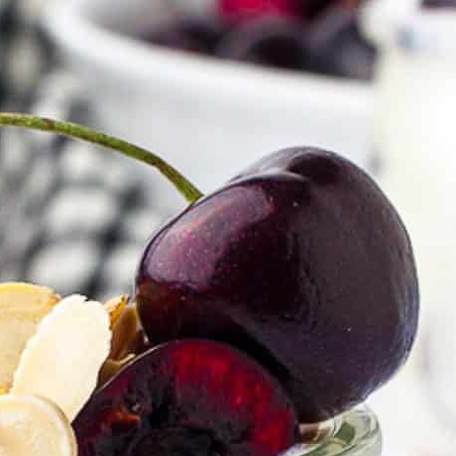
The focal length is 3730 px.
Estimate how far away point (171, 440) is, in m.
0.377
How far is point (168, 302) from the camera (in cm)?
38.5
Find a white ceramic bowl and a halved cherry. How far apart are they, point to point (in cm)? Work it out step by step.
White ceramic bowl: pixel (193, 82), depth: about 71.6 cm
Halved cherry: pixel (182, 417), depth: about 37.7 cm
Difference in the image plane: about 7.1 cm
Depth difference = 71.6 - 37.7 = 33.9 cm
Distance = sqrt(difference in the image plane^2 + depth difference^2) = sqrt(7.1^2 + 33.9^2) = 34.6 cm
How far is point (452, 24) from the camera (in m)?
0.647
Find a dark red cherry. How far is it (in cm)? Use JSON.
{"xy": [291, 278], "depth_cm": 37.9}
